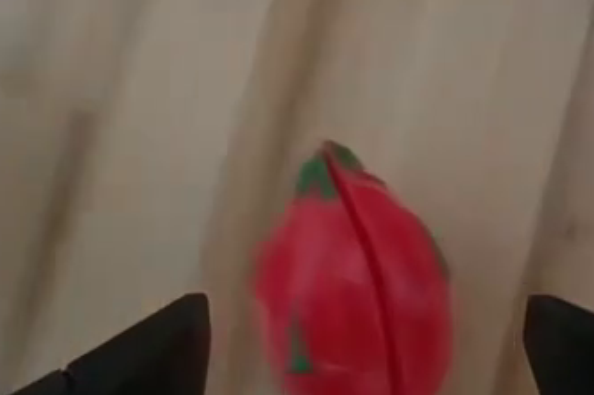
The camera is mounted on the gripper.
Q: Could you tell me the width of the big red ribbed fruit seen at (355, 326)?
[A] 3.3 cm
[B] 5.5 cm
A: [B] 5.5 cm
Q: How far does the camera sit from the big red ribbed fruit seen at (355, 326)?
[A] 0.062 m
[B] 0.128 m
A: [B] 0.128 m
